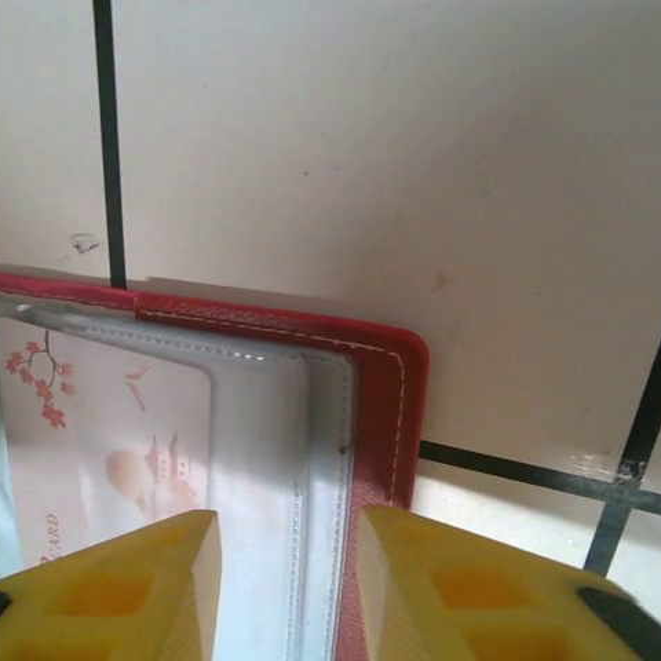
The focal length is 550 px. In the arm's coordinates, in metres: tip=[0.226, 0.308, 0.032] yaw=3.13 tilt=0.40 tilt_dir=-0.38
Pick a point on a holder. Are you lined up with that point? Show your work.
Holder: pixel (258, 427)
Spot straight below the gripper: (312, 495)
Error right in the picture ≈ -0.011 m
Error up in the picture ≈ 0.014 m
Picture right, in the arm's axes = (cos(yaw), sin(yaw)) = (cos(3.13), sin(3.13)) = (-1.000, 0.012)
Picture up, in the arm's axes = (-sin(yaw), cos(yaw)) = (-0.012, -1.000)
Move = error right × picture right + error up × picture up = -0.011 × (-1.000, 0.012) + 0.014 × (-0.012, -1.000) = (0.011, -0.014) m
Target = tip + move = (0.226, 0.308) + (0.011, -0.014) = (0.237, 0.294) m
Length of the move = √(0.011² + (-0.014)²) = 0.018 m
Lined up (within 0.02 m)? 0.018 < 0.02, so yes
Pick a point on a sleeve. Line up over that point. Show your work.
Sleeve: pixel (99, 428)
Spot straight below the gripper: (312, 495)
Error right in the picture ≈ -0.049 m
Error up in the picture ≈ 0.006 m
Picture right, in the arm's axes = (cos(yaw), sin(yaw)) = (cos(3.13), sin(3.13)) = (-1.000, 0.012)
Picture up, in the arm's axes = (-sin(yaw), cos(yaw)) = (-0.012, -1.000)
Move = error right × picture right + error up × picture up = -0.049 × (-1.000, 0.012) + 0.006 × (-0.012, -1.000) = (0.049, -0.007) m
Target = tip + move = (0.226, 0.308) + (0.049, -0.007) = (0.275, 0.301) m
Length of the move = √(0.049² + (-0.007)²) = 0.049 m
Lined up to begin with (within 0.02 m)? 0.049 ≥ 0.02, so no
